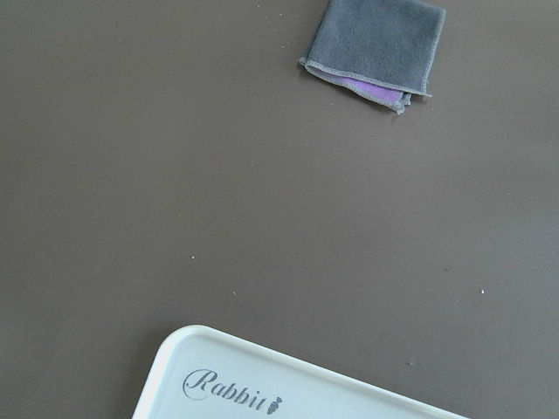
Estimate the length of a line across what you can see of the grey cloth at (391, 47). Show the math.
Actual size ≈ 12.4 cm
Edges: (323, 17), (430, 65)
Size in the image = √((430 − 323)² + (65 − 17)²) = 117 px
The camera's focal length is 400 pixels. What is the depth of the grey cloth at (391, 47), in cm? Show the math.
Depth = focal length × actual size ÷ size in the image = 400 × 12.4 ÷ 117 = 42.4 cm
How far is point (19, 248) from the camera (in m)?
0.384
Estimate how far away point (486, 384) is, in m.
0.362
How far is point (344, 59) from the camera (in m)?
0.421
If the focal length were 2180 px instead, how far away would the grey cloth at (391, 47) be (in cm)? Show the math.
Depth = focal length × actual size ÷ size in the image = 2180 × 12.4 ÷ 117 = 231.0 cm
